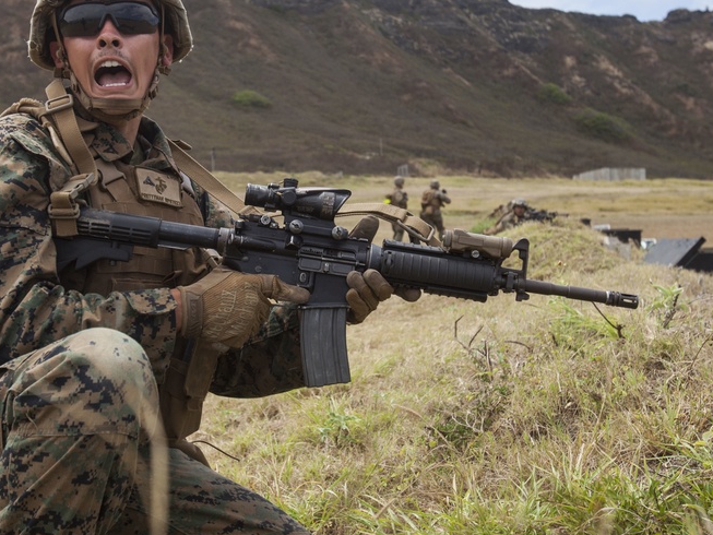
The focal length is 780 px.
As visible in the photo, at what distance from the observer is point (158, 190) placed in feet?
9.80

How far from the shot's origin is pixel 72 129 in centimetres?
274

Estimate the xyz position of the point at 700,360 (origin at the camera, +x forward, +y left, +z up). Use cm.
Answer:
(354, -157, -43)

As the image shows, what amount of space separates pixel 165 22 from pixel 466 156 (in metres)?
58.4

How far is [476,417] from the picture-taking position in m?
3.68

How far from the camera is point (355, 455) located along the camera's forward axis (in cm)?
384

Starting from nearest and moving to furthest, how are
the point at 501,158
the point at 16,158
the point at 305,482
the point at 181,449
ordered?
1. the point at 16,158
2. the point at 181,449
3. the point at 305,482
4. the point at 501,158

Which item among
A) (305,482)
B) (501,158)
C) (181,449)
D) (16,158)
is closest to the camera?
(16,158)

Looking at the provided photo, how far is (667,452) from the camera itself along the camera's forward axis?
2993 millimetres

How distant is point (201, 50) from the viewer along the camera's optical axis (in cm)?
7564

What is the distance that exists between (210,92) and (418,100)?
20.4m

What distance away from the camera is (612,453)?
3.03 m

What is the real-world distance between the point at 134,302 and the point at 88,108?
2.89 feet

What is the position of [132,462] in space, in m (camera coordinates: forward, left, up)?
(2.24, 0.63, -0.55)

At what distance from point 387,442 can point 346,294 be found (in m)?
1.11

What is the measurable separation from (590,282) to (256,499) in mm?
5220

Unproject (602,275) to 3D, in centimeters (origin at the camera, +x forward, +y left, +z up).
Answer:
(741, -235, -8)

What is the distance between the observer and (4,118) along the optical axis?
271cm

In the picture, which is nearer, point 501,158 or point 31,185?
point 31,185

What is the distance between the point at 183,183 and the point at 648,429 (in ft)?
6.89

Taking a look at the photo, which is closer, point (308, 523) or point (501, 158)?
point (308, 523)

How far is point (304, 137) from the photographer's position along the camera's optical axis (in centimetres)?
5960

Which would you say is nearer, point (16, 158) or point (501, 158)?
point (16, 158)
